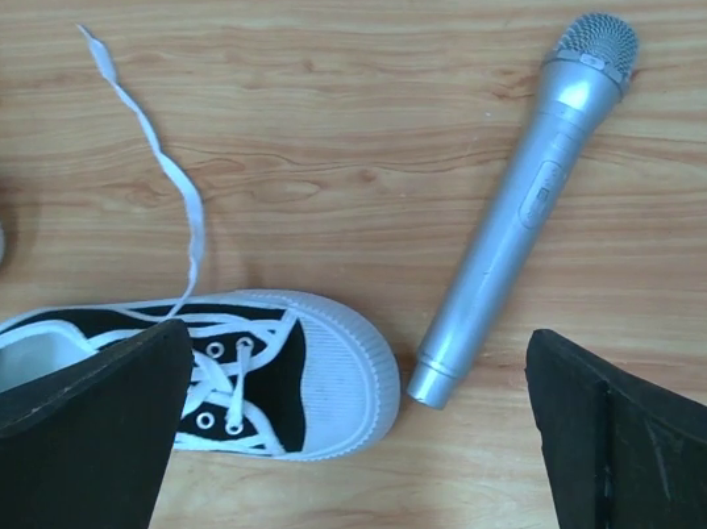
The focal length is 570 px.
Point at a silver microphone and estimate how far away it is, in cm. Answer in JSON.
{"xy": [519, 217], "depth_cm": 30.7}
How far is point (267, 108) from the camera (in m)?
0.365
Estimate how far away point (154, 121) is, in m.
0.374
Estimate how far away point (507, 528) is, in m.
0.323
